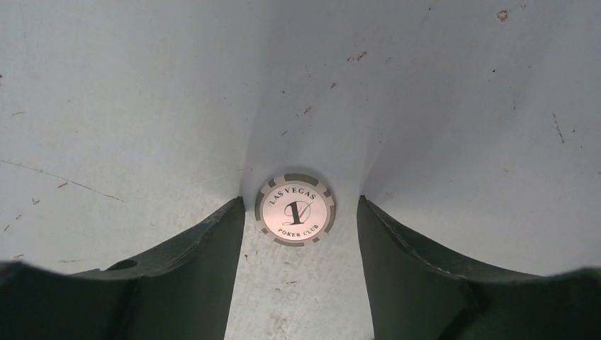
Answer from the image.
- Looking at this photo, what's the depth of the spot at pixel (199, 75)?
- approx. 13.1 cm
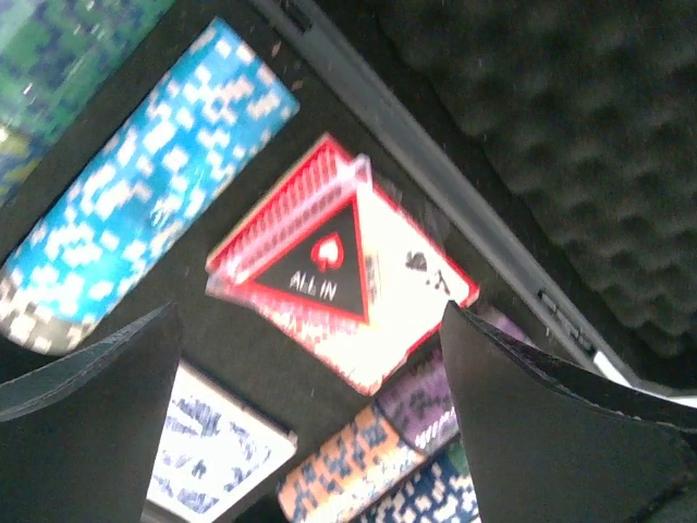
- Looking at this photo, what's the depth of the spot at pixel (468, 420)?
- approx. 12.4 cm
